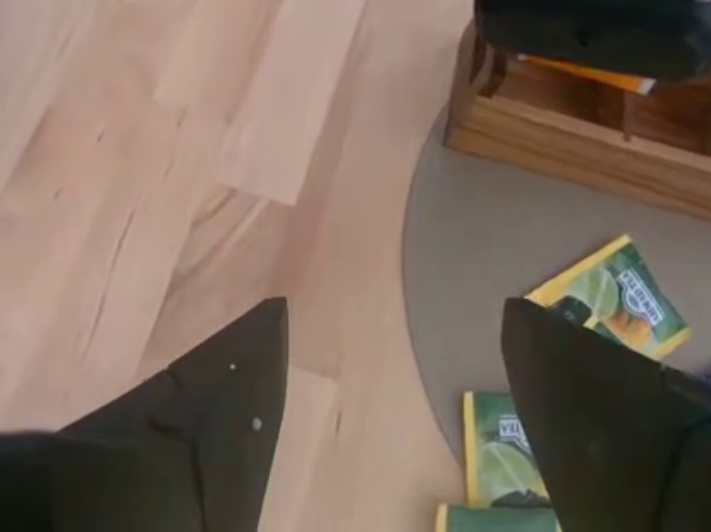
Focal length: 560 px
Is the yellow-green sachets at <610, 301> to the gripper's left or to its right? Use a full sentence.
Aligning the TCP with the yellow-green sachets at <610, 301> requires a shift to the right.
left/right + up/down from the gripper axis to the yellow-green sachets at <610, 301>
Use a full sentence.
The in-plane displacement from the gripper axis to the yellow-green sachets at <610, 301> amounts to 0.130 metres right and 0.087 metres down.
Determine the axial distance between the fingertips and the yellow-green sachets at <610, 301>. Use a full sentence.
Depth-wise, along the approach, the yellow-green sachets at <610, 301> lies in front of the fingers by 0.171 metres.
